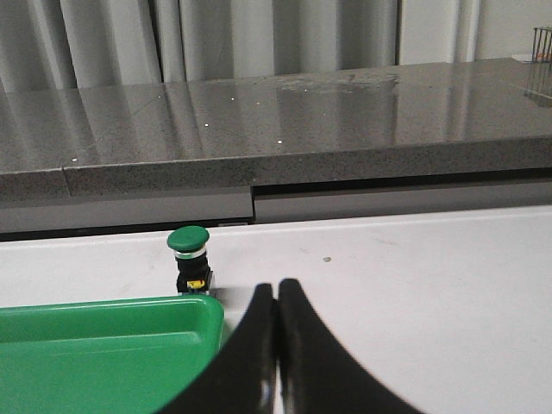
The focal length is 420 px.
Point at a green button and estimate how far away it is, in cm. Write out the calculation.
Location: (186, 239)
Edge pixels: (167, 239), (208, 239)
Size in pixels = 208 - 167 = 41 px
True size ~ 3.7 cm
Distance from the camera = focal length * true size / size in pixels = 420 * 3.7 / 41 = 37.9 cm
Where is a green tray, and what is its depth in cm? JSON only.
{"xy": [117, 355], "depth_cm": 36.9}
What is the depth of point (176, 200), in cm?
55.3
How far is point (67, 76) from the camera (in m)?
1.11
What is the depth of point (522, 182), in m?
0.55
